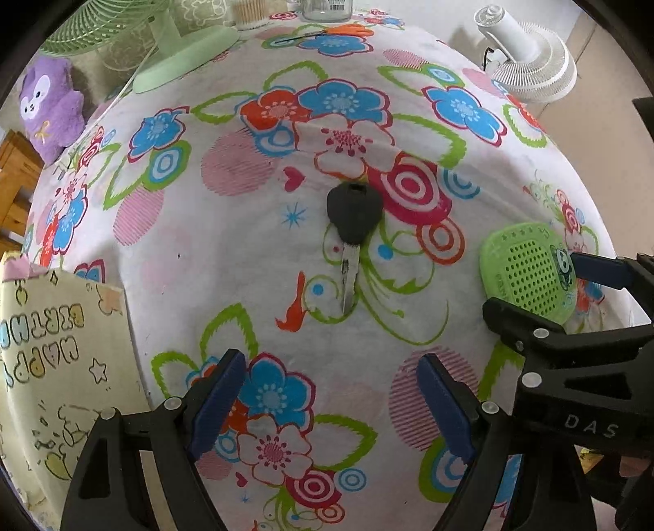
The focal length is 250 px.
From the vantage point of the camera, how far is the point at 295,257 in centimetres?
13.2

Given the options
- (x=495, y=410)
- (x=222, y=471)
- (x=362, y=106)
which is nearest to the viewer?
(x=495, y=410)

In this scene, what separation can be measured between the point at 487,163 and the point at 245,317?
19.9 cm

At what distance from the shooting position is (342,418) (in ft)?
0.38

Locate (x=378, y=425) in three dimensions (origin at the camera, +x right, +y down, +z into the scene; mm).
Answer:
(25, 72, 113)

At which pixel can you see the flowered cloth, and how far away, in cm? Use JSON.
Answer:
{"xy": [229, 253], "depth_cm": 13.3}

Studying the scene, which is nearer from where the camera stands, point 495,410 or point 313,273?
point 495,410

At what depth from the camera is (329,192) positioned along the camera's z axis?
0.14 meters

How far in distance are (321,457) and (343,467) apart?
0.046 feet

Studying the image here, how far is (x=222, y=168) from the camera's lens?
0.15 m

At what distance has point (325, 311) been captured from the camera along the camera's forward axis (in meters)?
0.13

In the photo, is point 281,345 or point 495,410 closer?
point 495,410

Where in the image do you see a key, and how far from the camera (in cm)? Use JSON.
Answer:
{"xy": [353, 220], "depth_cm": 13.2}

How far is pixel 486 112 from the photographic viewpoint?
0.16m

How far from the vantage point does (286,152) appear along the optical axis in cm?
14.8

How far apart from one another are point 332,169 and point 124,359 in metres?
0.18

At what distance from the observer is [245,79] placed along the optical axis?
0.572 feet

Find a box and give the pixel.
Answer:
(53, 351)

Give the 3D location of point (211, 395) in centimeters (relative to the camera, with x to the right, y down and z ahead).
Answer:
(-4.3, 4.0, 7.9)

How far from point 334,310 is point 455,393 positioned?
0.07m
